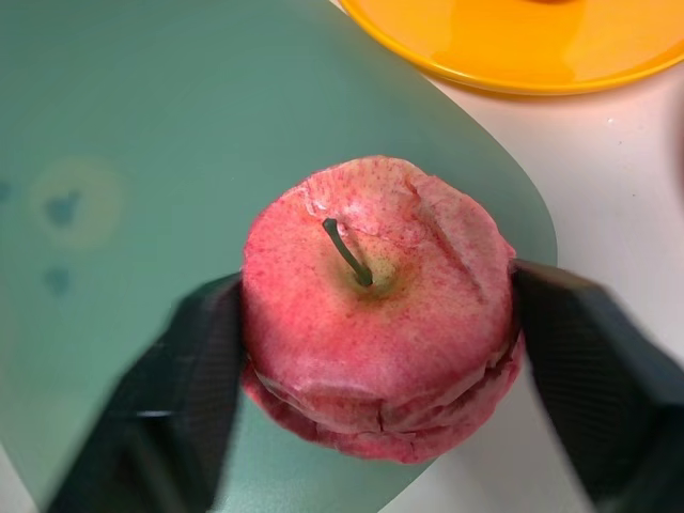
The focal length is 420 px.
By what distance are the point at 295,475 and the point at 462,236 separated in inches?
3.54

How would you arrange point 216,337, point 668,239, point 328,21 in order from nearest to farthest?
1. point 216,337
2. point 668,239
3. point 328,21

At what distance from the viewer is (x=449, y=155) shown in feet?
0.617

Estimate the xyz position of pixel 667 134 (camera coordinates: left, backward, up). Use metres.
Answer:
(-0.147, -0.185, 0.054)

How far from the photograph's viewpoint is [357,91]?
20.5 cm

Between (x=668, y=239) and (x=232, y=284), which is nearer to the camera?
(x=232, y=284)

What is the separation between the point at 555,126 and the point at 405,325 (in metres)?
0.160

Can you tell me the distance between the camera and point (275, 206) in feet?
0.334

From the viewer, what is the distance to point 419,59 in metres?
0.197

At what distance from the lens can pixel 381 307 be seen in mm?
83

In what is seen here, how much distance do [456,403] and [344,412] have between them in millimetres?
24

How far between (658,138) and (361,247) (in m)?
0.172

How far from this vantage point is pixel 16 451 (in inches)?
6.14

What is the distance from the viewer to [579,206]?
0.582 feet

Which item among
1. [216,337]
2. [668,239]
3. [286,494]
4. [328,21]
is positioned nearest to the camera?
[216,337]

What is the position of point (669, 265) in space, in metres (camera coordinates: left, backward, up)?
(-0.134, -0.168, -0.004)

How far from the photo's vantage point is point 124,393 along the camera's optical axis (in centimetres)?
6.2

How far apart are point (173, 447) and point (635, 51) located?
0.773 feet

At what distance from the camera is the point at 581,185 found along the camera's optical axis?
0.593 feet

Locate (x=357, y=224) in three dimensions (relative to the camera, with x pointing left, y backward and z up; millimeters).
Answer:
(-5, -97, 7)

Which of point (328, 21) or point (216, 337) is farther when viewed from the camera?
point (328, 21)

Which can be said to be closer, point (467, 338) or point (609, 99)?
point (467, 338)
